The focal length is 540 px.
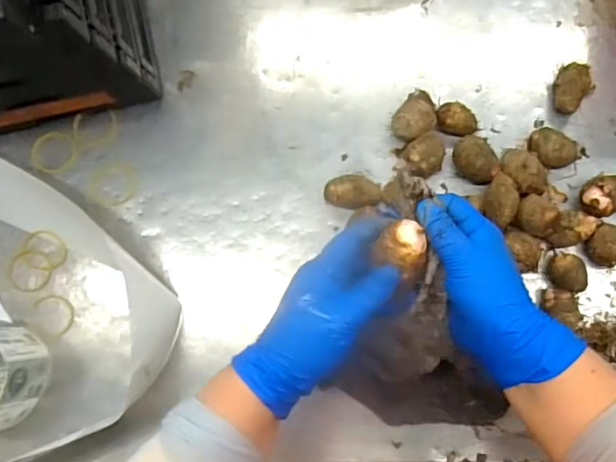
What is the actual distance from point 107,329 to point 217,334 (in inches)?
4.26

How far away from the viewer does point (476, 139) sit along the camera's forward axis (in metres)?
0.518

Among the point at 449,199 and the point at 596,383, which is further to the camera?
the point at 449,199

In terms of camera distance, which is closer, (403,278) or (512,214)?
(403,278)

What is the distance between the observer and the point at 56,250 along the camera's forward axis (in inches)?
23.76

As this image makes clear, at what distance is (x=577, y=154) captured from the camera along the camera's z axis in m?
0.518

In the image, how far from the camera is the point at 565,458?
0.324 meters

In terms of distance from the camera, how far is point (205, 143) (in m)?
0.597

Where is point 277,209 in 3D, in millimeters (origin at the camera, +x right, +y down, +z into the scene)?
(-26, -21, 570)

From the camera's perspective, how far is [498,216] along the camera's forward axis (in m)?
0.491

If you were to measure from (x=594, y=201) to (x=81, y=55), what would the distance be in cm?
48.3

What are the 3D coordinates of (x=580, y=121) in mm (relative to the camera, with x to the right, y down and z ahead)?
(292, -118, 543)

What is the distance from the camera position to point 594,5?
0.557 meters

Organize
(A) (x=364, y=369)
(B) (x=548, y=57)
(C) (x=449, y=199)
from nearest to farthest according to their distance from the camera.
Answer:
(C) (x=449, y=199)
(A) (x=364, y=369)
(B) (x=548, y=57)

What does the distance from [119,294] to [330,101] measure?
290 mm

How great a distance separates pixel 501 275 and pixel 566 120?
288 mm

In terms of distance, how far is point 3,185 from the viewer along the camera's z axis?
0.603 metres

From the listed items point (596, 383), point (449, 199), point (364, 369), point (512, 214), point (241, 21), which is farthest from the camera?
point (241, 21)

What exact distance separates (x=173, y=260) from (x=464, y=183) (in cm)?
30.9

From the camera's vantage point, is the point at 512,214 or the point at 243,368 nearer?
the point at 243,368

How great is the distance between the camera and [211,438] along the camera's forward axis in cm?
34.7

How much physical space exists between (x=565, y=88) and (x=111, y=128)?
467mm

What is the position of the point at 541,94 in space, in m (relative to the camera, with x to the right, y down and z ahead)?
(0.251, -0.146, 0.552)
